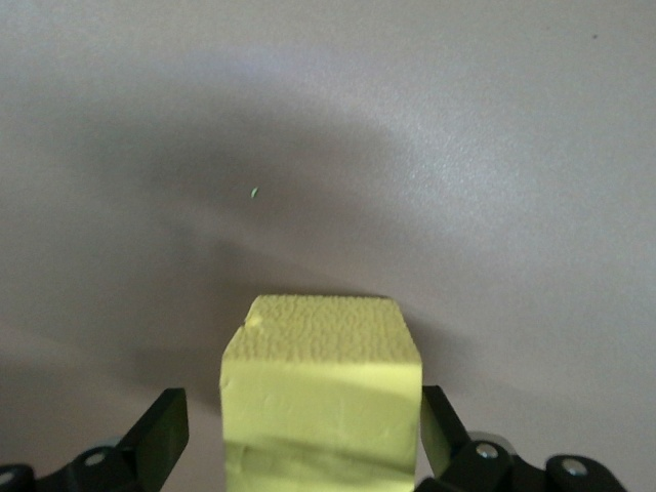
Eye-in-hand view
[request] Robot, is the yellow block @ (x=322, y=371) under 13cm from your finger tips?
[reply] Yep.
